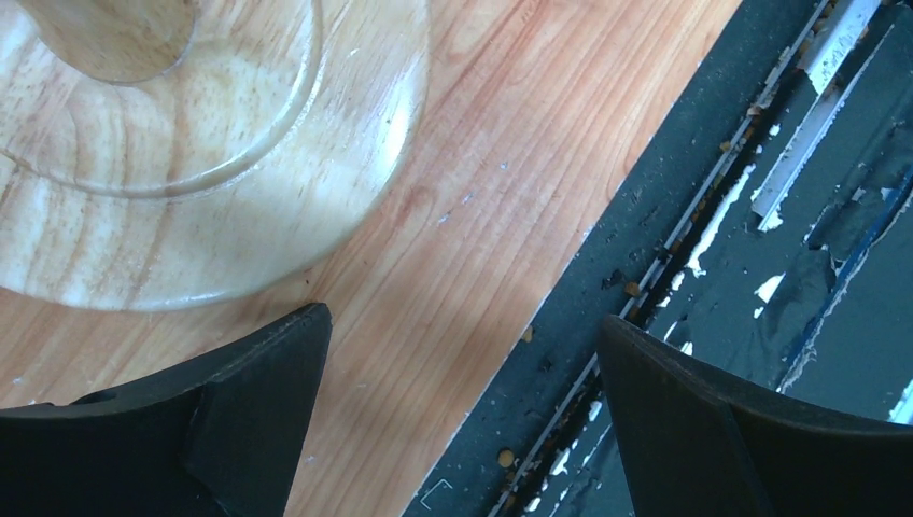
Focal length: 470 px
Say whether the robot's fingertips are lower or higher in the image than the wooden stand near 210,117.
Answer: lower
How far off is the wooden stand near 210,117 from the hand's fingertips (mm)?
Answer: roughly 92 mm
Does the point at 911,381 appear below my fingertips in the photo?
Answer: yes
